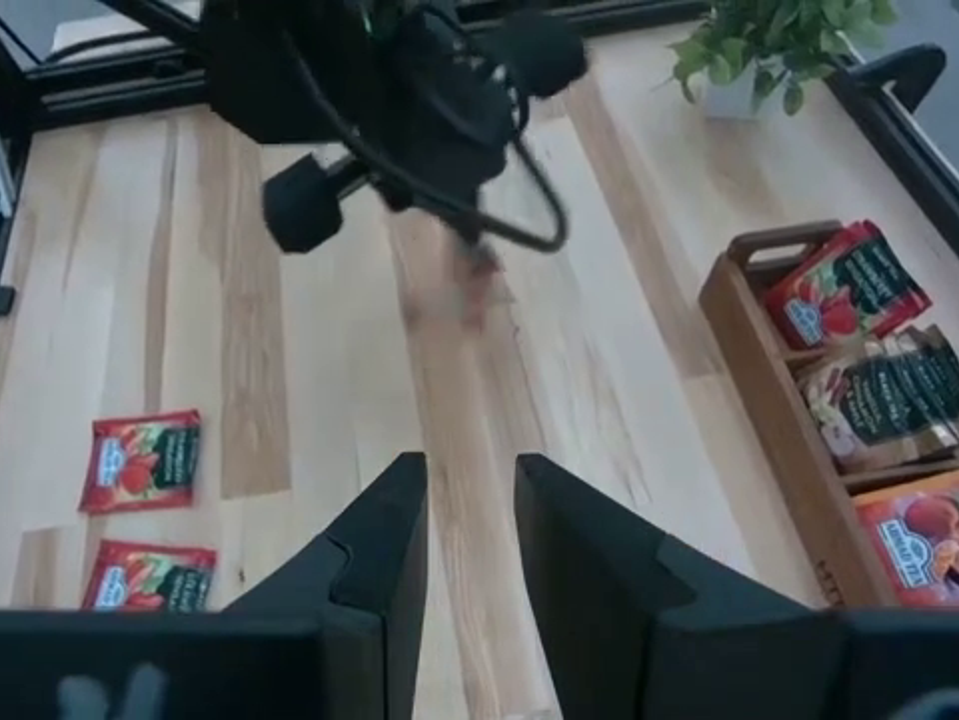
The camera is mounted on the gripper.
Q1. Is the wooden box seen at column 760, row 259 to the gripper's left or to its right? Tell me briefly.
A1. The wooden box seen at column 760, row 259? right.

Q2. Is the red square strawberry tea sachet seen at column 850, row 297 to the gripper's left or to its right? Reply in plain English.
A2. The red square strawberry tea sachet seen at column 850, row 297? right.

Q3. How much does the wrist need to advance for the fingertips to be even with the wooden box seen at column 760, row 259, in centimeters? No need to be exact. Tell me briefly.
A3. Roughly 35 cm ahead of the tips.

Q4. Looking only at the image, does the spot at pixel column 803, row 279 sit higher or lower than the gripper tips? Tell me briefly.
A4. In the image, the spot at pixel column 803, row 279 appears higher than the gripper tips.

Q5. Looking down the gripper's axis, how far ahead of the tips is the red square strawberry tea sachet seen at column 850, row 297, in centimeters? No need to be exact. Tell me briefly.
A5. 28 cm from the fingertips.

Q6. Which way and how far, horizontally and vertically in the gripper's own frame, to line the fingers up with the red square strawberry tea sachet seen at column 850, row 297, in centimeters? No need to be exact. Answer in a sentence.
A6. The sideways and vertical offset from the gripper's axis to the red square strawberry tea sachet seen at column 850, row 297 is 25 cm right and 4 cm down.

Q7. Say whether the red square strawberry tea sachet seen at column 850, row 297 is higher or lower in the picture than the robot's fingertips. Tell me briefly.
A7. In the picture, the red square strawberry tea sachet seen at column 850, row 297 appears higher than the robot's fingertips.

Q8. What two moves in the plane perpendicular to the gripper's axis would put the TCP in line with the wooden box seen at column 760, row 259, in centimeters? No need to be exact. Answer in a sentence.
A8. Aligning the claw with the wooden box seen at column 760, row 259 in the gripper frame takes 23 cm right and 3 cm down.

